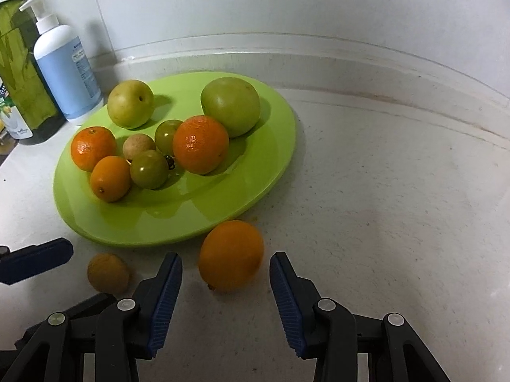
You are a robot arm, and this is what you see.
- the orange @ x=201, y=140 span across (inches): 1.5
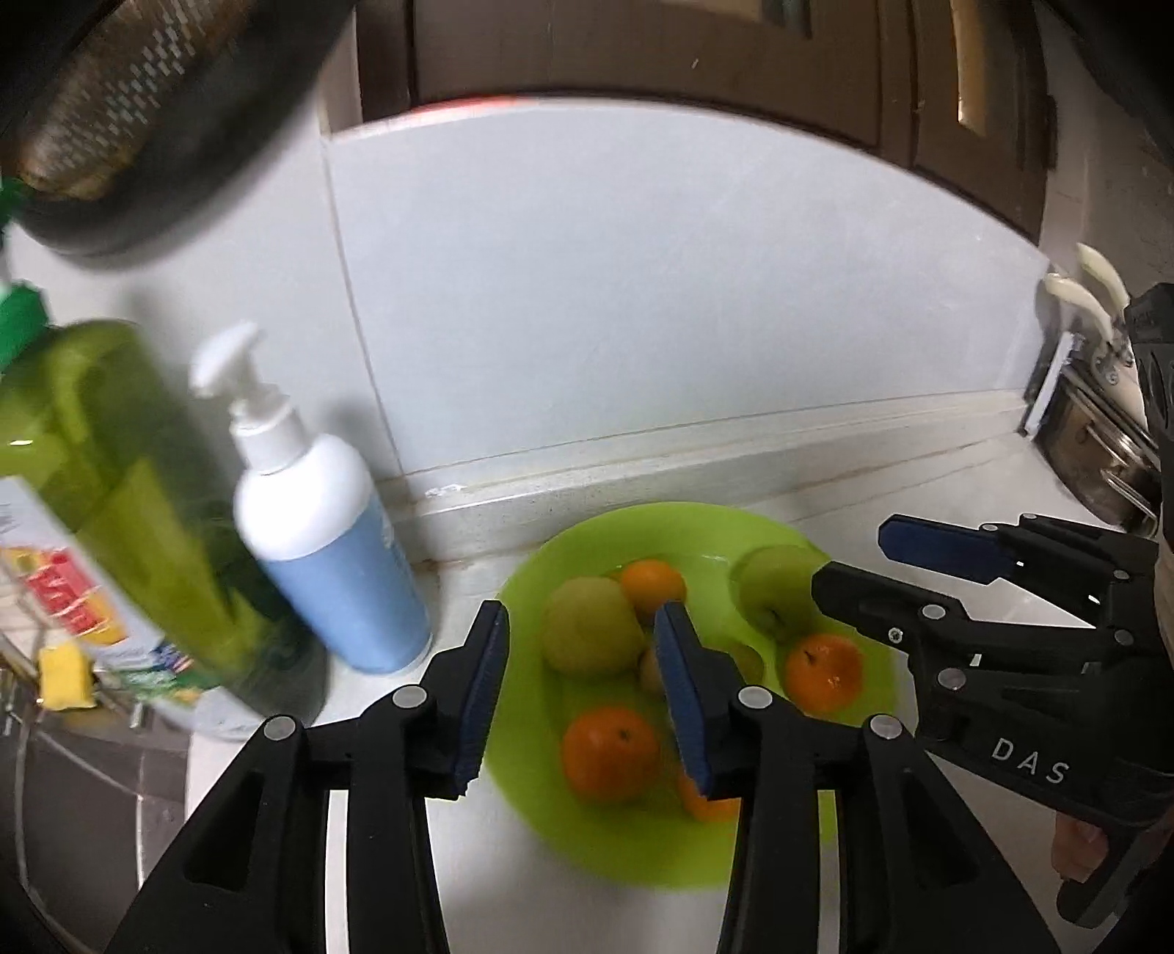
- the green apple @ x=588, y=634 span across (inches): 1.8
